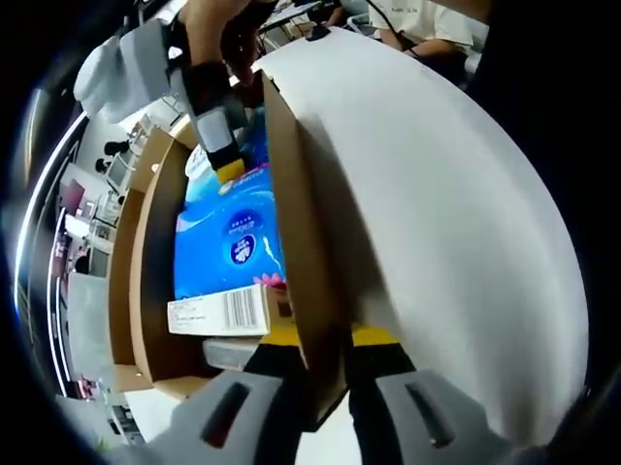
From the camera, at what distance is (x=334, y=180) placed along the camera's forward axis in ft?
0.607

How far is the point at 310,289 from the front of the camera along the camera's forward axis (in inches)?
3.92

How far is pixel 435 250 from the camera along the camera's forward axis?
135 mm

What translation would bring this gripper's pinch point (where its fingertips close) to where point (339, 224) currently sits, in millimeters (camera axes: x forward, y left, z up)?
(45, -16, 59)

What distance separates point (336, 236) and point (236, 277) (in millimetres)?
85

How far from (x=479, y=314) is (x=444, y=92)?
246 mm

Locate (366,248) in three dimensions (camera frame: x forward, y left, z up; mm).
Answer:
(155, -34, -11)

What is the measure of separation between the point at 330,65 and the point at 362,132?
21.2 centimetres

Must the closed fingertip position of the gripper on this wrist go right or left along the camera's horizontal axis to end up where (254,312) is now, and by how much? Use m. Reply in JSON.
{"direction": "left", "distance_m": 0.033}

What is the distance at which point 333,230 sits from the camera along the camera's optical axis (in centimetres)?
16.9

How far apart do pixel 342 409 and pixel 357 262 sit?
122 mm

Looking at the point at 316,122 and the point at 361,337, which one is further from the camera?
the point at 316,122

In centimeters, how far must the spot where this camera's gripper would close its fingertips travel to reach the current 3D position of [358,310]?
3.4

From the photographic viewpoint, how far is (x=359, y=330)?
0.318 ft

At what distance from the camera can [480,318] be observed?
0.345 feet

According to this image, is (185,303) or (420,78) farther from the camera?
(420,78)

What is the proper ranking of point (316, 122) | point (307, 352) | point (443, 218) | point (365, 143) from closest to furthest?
point (307, 352) → point (443, 218) → point (365, 143) → point (316, 122)

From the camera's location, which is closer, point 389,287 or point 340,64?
point 389,287

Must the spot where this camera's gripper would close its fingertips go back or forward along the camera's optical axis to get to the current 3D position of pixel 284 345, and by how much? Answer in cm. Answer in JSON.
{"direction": "back", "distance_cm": 4.5}

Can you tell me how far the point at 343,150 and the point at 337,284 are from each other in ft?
0.426

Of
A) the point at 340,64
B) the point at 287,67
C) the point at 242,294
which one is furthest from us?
the point at 287,67

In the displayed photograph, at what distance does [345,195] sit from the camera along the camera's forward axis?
17.6cm

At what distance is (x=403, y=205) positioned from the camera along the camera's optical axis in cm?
15.4

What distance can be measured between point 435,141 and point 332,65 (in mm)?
255

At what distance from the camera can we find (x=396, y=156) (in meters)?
0.170

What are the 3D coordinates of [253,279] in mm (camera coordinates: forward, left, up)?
(113, 40, -27)

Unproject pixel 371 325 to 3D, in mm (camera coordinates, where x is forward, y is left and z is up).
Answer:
(135, -35, -66)
